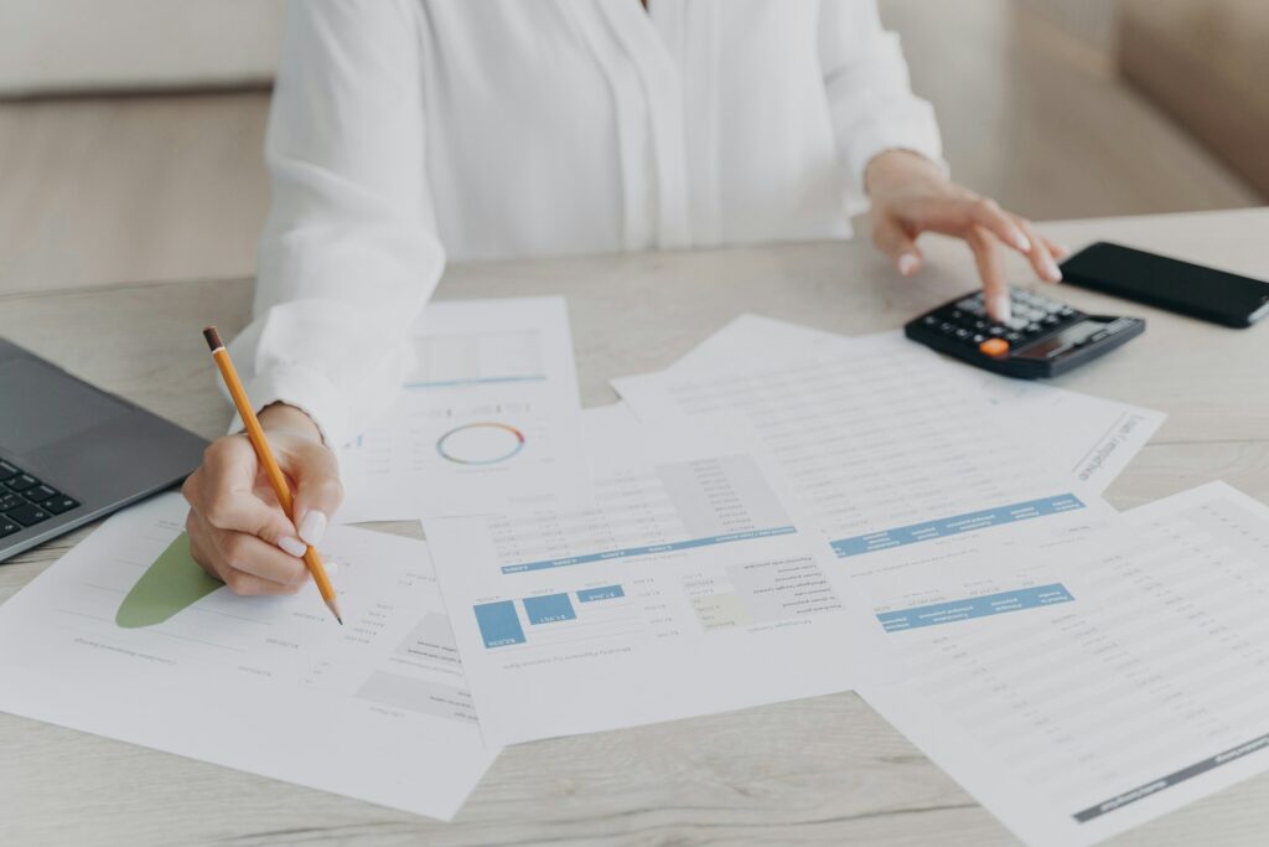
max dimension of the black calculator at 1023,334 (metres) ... 0.140
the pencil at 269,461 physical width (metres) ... 0.007
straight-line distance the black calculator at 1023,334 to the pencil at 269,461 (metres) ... 0.457
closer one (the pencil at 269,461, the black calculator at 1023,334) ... pencil
